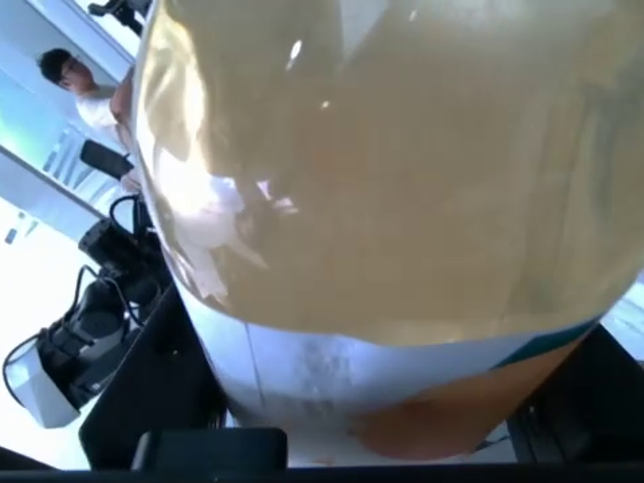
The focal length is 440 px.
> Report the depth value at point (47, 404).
approx. 22.1 in
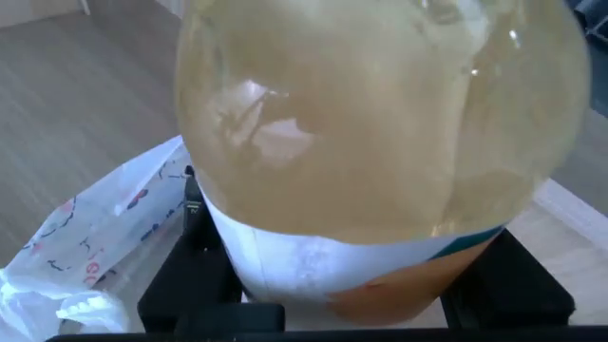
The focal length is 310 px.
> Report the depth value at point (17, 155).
approx. 15.4 in
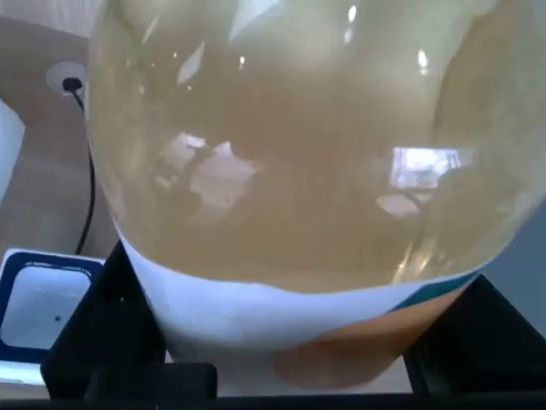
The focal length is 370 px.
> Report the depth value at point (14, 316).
approx. 11.6 in
